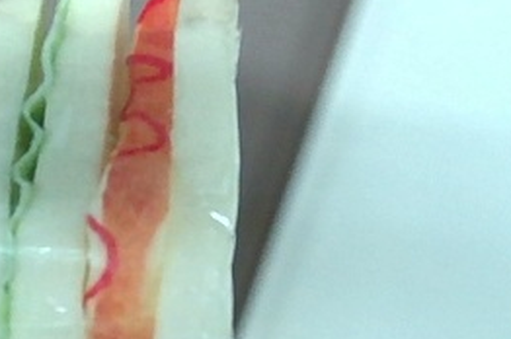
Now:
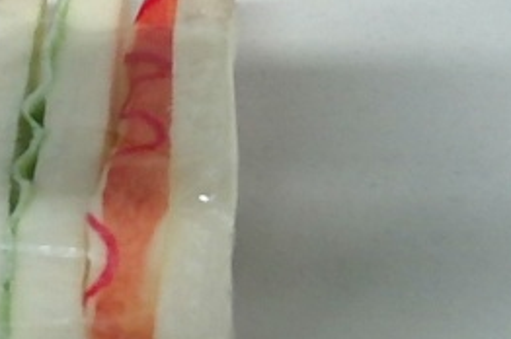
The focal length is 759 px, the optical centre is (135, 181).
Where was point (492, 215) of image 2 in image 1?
out of view
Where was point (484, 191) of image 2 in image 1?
out of view
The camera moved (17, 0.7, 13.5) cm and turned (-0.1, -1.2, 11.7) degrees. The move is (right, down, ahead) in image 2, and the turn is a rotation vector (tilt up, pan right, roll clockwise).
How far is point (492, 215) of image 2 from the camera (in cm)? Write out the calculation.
Match in image 1: out of view, so can't triangulate
Depth by eye ≈ 21.7 cm
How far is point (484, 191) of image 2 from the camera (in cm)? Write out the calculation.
Match in image 1: out of view, so can't triangulate
Depth by eye ≈ 21.5 cm
